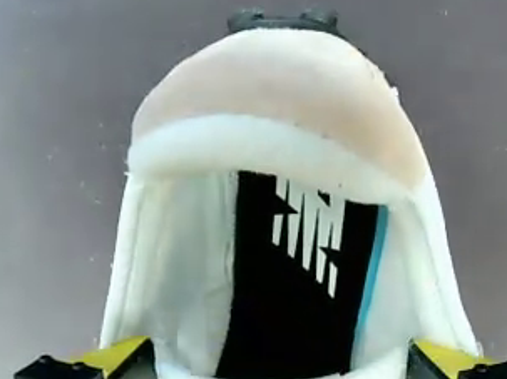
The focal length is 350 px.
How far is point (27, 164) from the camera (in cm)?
18.5
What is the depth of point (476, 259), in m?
0.167
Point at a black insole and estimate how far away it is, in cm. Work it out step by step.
Location: (293, 286)
Endpoints: (233, 275), (363, 289)
Size in the image = √((363 - 233)² + (289 - 275)²) = 131 px
True size ≈ 4.8 cm
Depth = focal length × true size / size in the image = 350 × 4.8 / 131 = 12.8 cm
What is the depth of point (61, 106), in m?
0.171
